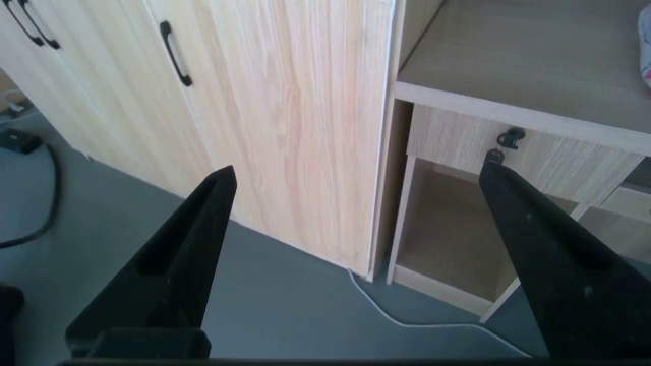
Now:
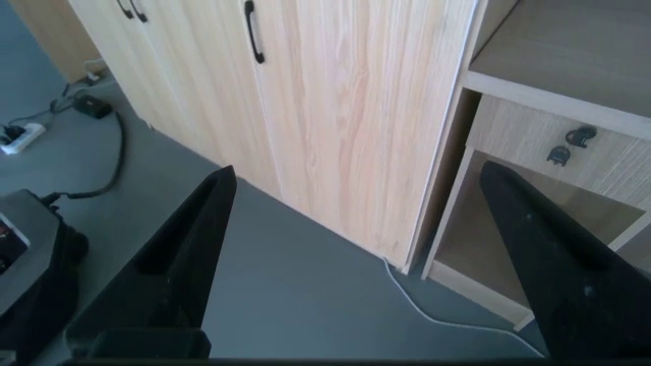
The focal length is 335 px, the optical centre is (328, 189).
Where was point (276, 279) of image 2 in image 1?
[238, 305]
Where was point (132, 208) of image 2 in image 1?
[74, 249]
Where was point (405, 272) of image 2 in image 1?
[370, 280]
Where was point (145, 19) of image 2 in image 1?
[58, 46]
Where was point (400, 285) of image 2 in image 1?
[366, 293]
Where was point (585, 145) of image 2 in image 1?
[516, 147]
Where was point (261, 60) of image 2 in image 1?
[189, 83]
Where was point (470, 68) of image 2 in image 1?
[398, 79]
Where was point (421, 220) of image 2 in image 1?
[376, 229]
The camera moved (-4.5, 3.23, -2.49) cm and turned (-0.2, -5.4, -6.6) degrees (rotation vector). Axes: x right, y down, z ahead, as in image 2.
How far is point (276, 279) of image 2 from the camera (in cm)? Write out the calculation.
Same point in image 1: (238, 305)
Lens distortion: small
Without the rotation = (238, 305) rotated by (0.2, 5.4, 6.6) degrees = (259, 292)
Parallax in x = 259 − 276 = -17 px
Pixels from centre = 259 − 328 = -69 px
Depth = (focal length × move right − pixels from centre × move ahead) / parallax = (335 × (-4.5) − (-69) × (-2.49)) / (-17) = (-1507.5 − 171.81) / (-17) = -1679.31 / (-17) = 98.8 cm
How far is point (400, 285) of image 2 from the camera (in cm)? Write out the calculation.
Same point in image 1: (366, 293)
Lens distortion: small
Without the rotation = (366, 293) rotated by (0.2, 5.4, 6.6) degrees = (386, 299)
Parallax in x = 386 − 400 = -14 px
Pixels from centre = 386 − 328 = 58 px
Depth = (focal length × move right − pixels from centre × move ahead) / parallax = (335 × (-4.5) − 58 × (-2.49)) / (-14) = (-1507.5 − (-144.42)) / (-14) = -1363.08 / (-14) = 97.4 cm
